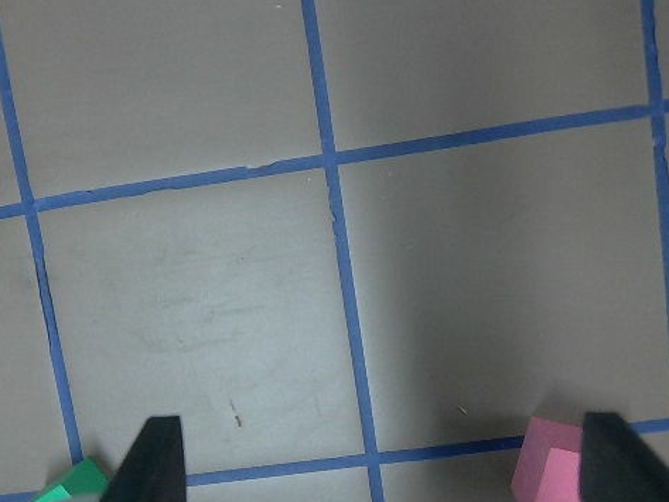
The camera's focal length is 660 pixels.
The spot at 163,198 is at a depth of 0.51 metres.
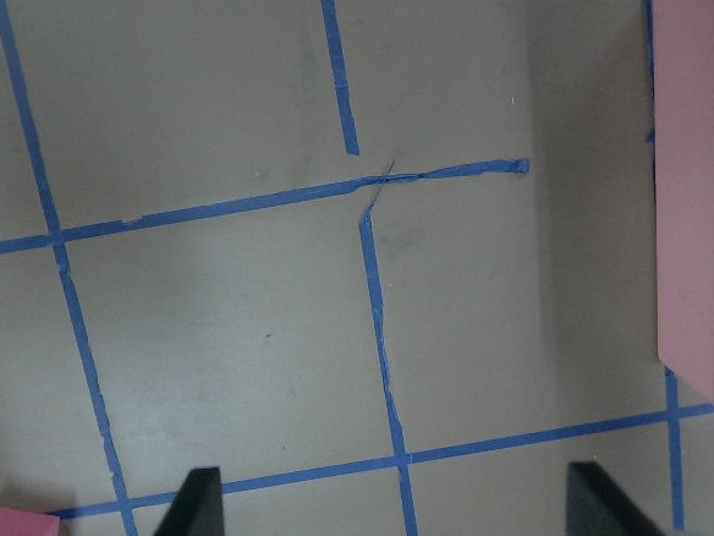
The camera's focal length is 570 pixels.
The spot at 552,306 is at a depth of 0.47 metres.
